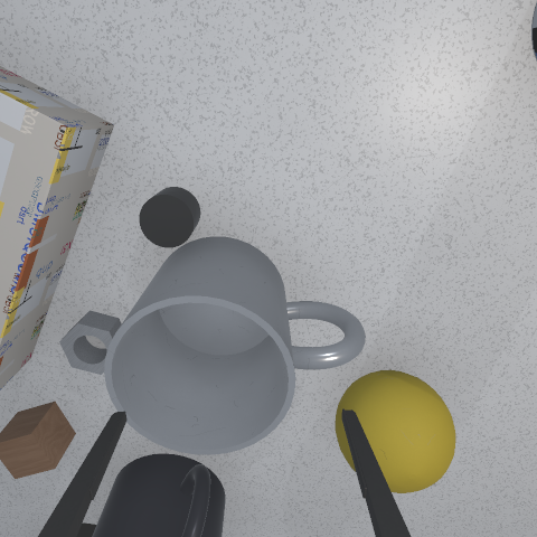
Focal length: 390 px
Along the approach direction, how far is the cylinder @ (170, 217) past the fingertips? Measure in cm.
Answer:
Around 8.8 centimeters
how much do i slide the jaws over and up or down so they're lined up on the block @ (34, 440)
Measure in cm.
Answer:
13.2 centimeters to the left / 9.5 centimeters down
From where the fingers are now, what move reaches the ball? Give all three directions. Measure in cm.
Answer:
8.2 centimeters to the right / 5.5 centimeters down / 5.1 centimeters forward
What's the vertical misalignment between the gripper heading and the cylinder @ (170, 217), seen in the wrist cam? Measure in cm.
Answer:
4.6 centimeters up
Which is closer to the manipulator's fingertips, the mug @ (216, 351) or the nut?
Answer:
The mug
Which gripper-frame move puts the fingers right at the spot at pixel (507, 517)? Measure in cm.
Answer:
20.2 centimeters to the right / 19.6 centimeters down / 10.4 centimeters forward
